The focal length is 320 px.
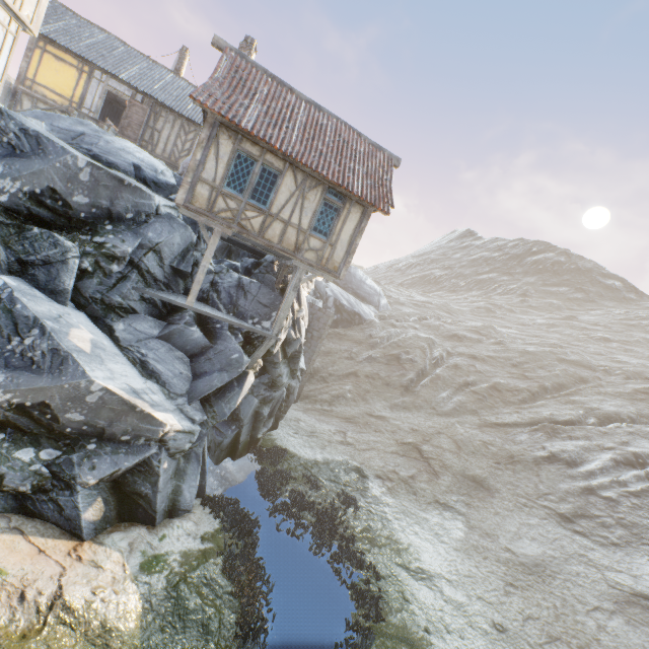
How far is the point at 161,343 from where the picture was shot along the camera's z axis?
11188 millimetres

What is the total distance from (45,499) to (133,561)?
260 cm

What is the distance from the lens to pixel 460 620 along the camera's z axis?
11.0 meters

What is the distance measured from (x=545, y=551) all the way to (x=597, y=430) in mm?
13746

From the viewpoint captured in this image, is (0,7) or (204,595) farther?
(0,7)

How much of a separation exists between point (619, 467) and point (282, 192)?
25.7 m

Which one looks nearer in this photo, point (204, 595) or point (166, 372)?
point (204, 595)

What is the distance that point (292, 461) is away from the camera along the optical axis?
17.7 meters

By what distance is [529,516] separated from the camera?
16938mm

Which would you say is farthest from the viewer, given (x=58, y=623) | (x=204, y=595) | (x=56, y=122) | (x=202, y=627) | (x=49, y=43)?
(x=49, y=43)

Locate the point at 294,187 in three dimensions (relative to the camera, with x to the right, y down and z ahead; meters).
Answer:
(-1.06, -4.88, 11.53)

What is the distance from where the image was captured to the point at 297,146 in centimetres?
1131

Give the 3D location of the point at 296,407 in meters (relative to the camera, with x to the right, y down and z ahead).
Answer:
(-2.17, 6.42, 25.20)

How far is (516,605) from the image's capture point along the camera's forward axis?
12.1 m

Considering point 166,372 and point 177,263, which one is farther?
point 177,263

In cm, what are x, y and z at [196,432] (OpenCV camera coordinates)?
(-427, 360, 1081)

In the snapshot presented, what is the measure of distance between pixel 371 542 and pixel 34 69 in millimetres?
29102

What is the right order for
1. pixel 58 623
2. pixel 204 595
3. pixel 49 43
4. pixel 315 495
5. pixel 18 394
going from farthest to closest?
pixel 49 43, pixel 315 495, pixel 204 595, pixel 18 394, pixel 58 623

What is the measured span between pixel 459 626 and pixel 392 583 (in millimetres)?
2336

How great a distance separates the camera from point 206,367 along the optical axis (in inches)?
454

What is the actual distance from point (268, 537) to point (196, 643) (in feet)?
15.3

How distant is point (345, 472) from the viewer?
703 inches

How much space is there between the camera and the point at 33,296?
7.66 meters
